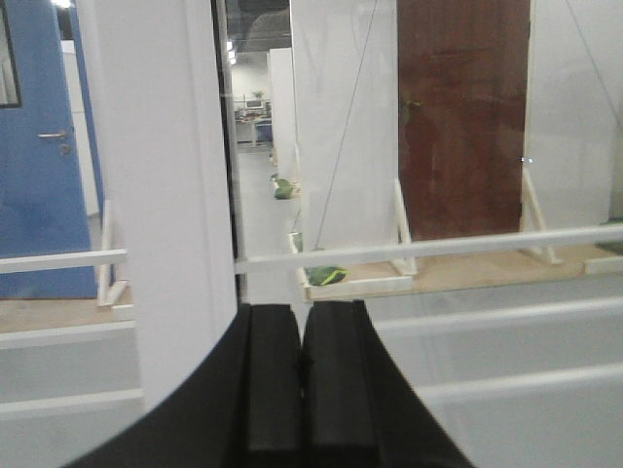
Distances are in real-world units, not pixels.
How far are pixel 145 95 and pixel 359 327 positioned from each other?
29.6cm

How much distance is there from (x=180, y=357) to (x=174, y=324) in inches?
1.03

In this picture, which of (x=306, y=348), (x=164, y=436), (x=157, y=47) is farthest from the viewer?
(x=157, y=47)

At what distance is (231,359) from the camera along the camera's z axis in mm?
93

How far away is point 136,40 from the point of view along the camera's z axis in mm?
353

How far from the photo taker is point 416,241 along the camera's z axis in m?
0.41

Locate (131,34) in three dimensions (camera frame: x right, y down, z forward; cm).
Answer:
(-12.7, -13.2, 35.1)

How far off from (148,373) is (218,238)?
12.0cm

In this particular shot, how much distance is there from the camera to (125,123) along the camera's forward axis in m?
0.35

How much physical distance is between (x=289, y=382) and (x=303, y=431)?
12 mm

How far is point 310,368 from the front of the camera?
3.59 inches

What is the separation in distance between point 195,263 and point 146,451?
31.3cm

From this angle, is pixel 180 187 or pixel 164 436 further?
pixel 180 187

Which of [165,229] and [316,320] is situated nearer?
[316,320]

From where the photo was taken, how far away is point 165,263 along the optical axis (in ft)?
1.22

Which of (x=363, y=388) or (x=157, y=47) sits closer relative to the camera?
(x=363, y=388)

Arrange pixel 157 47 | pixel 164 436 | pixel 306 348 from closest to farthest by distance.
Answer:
pixel 164 436
pixel 306 348
pixel 157 47

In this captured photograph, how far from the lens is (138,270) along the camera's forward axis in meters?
0.38

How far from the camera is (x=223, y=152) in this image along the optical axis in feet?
1.25

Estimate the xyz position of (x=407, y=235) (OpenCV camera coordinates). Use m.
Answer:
(0.086, 0.016, 0.409)

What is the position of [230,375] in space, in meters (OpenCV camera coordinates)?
(-0.014, 0.029, 0.088)

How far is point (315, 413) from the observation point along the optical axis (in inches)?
3.18

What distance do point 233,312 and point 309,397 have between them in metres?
0.30
